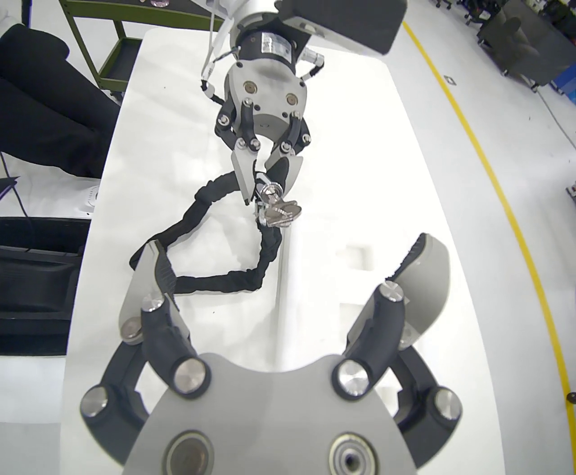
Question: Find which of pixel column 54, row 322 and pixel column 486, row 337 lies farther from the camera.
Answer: pixel column 486, row 337

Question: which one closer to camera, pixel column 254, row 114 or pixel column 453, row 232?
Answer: pixel column 254, row 114

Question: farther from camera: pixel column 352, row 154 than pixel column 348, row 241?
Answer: Yes.

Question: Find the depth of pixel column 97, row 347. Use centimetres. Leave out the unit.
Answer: 25.4

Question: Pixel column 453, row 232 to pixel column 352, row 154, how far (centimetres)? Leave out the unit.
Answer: 122.7

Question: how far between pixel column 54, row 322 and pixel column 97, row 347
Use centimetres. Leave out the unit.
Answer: 40.7

